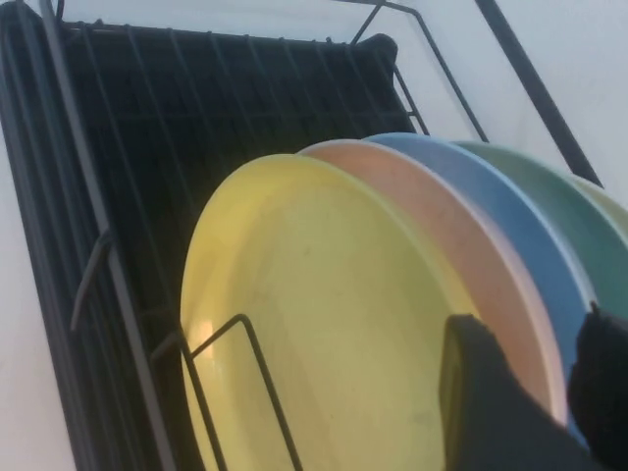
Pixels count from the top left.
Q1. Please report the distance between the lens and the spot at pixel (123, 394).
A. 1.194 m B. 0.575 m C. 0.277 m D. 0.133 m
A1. C

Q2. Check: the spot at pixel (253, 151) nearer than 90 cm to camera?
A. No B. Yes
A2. B

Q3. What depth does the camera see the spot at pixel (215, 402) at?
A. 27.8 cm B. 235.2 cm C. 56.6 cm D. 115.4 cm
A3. A

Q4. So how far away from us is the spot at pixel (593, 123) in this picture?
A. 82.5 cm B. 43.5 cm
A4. B

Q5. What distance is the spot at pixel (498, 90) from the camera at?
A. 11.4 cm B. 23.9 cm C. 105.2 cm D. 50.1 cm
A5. D

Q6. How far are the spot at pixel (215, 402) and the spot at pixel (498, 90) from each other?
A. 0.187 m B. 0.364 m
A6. B

